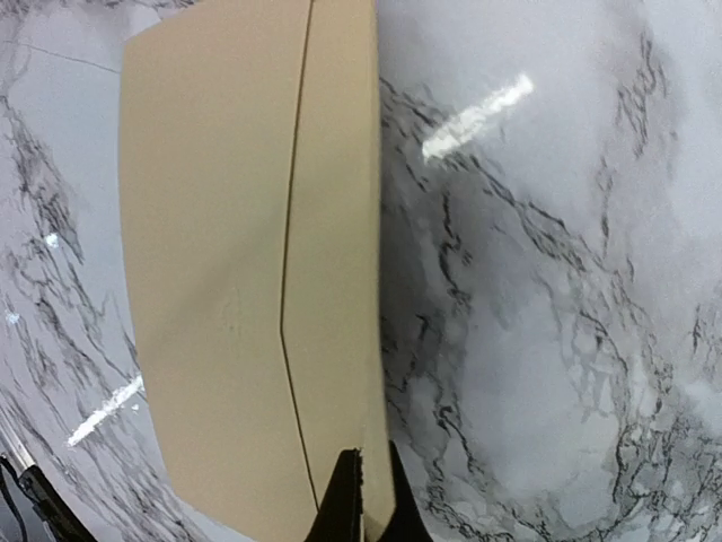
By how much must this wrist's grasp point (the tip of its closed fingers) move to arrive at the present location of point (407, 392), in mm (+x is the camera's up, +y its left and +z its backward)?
(11, -17, -30)

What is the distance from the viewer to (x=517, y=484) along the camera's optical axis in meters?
0.121

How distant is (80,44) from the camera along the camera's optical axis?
0.436 feet

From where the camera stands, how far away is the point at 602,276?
0.102 metres

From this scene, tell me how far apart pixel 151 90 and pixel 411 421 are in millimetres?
156

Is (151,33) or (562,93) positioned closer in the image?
(562,93)

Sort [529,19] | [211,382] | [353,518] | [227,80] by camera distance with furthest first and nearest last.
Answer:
[211,382], [227,80], [529,19], [353,518]

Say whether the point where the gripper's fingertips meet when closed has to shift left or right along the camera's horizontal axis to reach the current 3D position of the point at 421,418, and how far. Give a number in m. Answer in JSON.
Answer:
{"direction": "right", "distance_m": 0.022}

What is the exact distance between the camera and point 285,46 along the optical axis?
110 mm

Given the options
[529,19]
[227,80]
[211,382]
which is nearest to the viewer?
[529,19]

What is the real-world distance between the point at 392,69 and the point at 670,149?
91mm

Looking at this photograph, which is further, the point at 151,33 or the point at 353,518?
the point at 151,33

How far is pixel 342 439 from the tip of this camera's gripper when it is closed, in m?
0.037

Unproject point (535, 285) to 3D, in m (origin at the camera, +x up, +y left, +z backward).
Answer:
(-0.005, -0.055, -0.108)

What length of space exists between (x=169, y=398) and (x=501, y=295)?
0.139m

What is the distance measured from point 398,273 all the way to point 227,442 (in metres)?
0.100

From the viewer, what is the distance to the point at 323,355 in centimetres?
12.6

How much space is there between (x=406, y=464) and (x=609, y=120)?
134 mm

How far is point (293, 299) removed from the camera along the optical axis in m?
0.125

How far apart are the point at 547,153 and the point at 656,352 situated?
0.076 metres

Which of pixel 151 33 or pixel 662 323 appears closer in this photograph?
pixel 662 323

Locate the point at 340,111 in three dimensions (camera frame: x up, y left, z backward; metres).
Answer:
(0.047, 0.003, -0.110)

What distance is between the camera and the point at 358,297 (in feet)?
0.394

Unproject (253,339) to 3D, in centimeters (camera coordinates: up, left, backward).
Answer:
(-2.5, 3.4, -13.2)

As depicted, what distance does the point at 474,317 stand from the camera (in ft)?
0.374

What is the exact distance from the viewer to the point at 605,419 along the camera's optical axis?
10.8 centimetres

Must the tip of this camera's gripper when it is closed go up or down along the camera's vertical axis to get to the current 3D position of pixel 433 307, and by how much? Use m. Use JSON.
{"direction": "up", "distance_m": 0.040}
